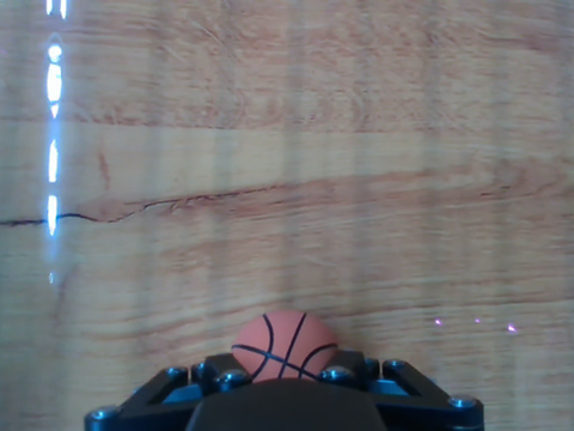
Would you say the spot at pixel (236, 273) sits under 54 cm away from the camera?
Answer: Yep
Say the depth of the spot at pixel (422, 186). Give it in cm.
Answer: 31.1 cm
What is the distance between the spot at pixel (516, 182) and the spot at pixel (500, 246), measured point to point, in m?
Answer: 0.038 m
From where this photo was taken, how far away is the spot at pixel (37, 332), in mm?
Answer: 296 mm
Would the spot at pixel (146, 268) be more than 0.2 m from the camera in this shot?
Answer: Yep
